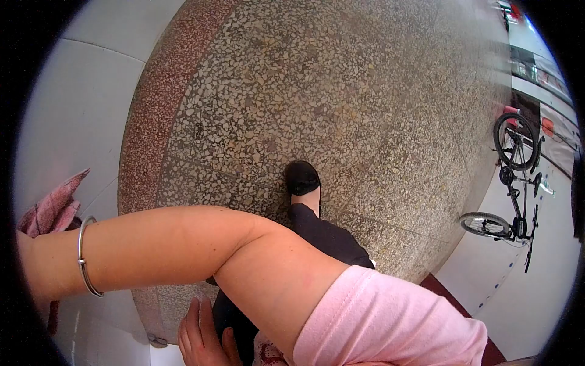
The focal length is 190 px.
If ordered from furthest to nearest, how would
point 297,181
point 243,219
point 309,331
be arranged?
point 297,181 → point 243,219 → point 309,331

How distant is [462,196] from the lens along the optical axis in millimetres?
1143

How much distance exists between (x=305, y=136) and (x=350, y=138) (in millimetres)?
144

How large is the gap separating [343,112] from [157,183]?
54.4cm

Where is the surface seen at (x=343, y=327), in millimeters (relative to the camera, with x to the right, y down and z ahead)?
(26, 80, 90)

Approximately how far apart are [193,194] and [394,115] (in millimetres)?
670

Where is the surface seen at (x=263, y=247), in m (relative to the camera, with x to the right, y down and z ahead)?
(-0.027, 0.040, 0.135)

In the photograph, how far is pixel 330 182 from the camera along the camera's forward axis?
0.580 metres

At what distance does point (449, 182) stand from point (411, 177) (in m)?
0.503

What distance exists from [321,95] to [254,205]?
354 mm

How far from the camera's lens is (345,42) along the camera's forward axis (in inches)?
15.06

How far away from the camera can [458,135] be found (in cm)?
75.6

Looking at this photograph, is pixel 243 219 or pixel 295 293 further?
pixel 243 219

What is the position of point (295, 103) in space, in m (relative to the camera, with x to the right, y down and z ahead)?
(-0.013, -0.228, 0.431)

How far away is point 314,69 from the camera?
0.403 m

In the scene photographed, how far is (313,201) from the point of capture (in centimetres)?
51.3

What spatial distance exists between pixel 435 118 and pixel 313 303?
891 millimetres

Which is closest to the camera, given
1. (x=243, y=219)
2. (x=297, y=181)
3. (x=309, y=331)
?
(x=309, y=331)

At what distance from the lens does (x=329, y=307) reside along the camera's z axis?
99 mm

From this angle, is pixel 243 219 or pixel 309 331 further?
pixel 243 219

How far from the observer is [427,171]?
2.488 ft

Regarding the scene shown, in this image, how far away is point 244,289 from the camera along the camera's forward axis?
4.48 inches
